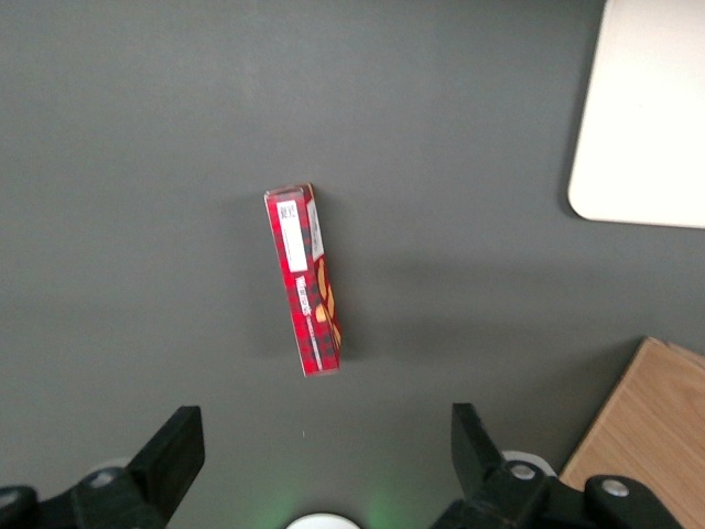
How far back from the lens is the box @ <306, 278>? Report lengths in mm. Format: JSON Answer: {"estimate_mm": 470}
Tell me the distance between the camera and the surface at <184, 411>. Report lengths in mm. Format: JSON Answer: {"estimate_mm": 141}
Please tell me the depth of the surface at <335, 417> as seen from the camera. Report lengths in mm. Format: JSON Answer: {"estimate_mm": 627}
